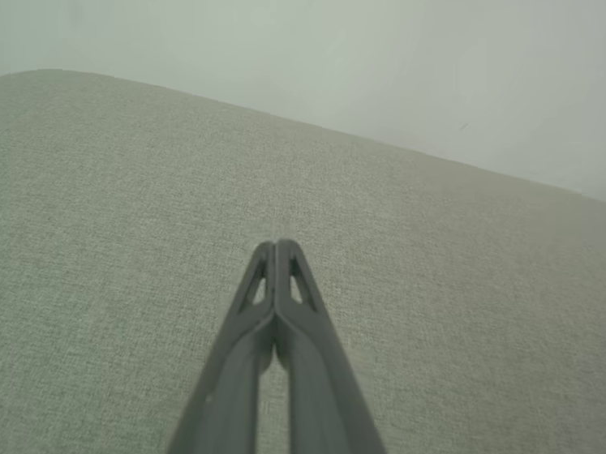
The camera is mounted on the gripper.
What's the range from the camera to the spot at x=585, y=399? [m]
Maybe 0.224 m.
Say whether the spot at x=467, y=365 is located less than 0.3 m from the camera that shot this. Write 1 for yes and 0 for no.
1
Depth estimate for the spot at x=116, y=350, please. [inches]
Roughly 6.8 in.
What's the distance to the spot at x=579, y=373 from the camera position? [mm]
Approximately 237 mm.
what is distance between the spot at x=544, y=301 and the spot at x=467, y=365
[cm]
My estimate is 9.8 cm.
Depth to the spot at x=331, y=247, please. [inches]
About 10.3 in from the camera.
